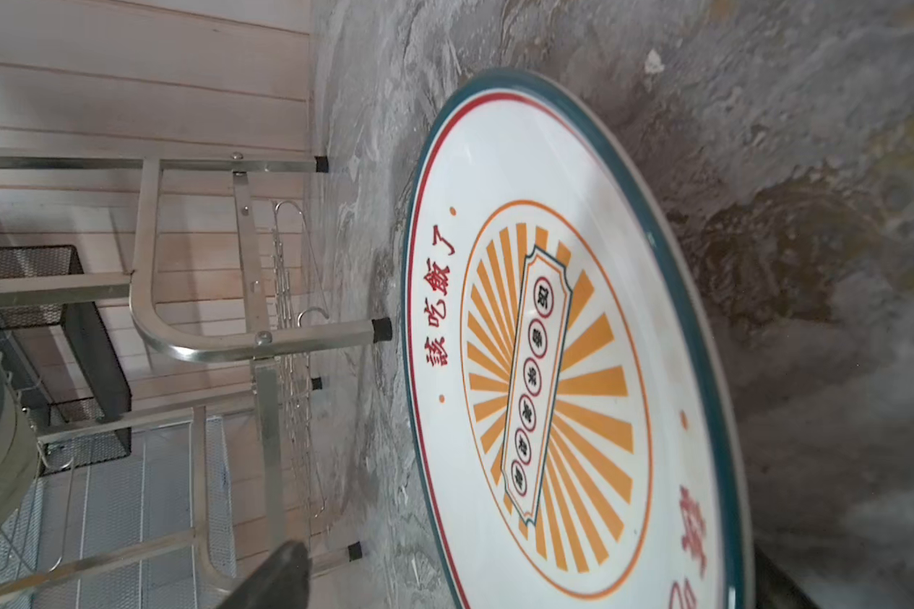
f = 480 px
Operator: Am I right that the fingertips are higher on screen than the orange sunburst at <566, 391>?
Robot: No.
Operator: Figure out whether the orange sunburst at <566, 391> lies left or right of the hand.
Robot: Right.
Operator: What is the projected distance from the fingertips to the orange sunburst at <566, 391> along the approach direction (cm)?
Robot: Roughly 5.5 centimetres.
